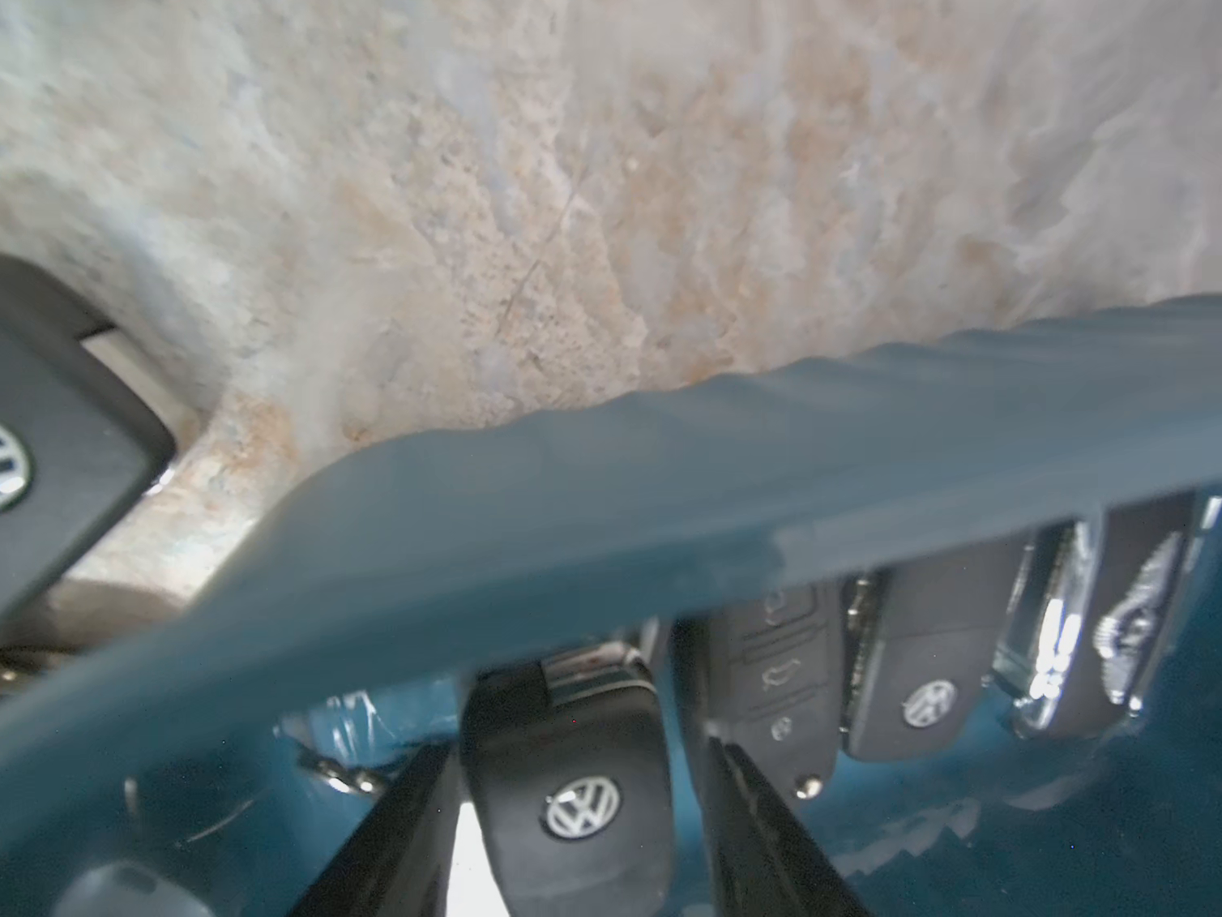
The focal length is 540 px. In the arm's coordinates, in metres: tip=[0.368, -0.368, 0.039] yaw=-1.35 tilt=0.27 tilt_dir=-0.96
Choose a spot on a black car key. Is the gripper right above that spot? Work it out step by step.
Black car key: at (576, 785)
Where the gripper would land: (584, 762)
Error right in the picture ≈ -0.003 m
Error up in the picture ≈ 0.005 m (measured parallel to the ground, though from here the point appears below the landing spot)
Picture right, in the arm's axes = (cos(yaw), sin(yaw)) = (cos(-1.35), sin(-1.35)) = (0.219, -0.976)
Picture up, in the arm's axes = (-sin(yaw), cos(yaw)) = (0.976, 0.219)
Move = error right · picture right + error up · picture up = -0.003 · (0.219, -0.976) + 0.005 · (0.976, 0.219) = (0.004, 0.004) m
New position = tip + move = (0.368, -0.368) + (0.004, 0.004) = (0.372, -0.364) m
Length of the move = √(0.004² + 0.004²) = 0.006 m
Lined up (within 0.02 m)? 0.006 < 0.02, so yes
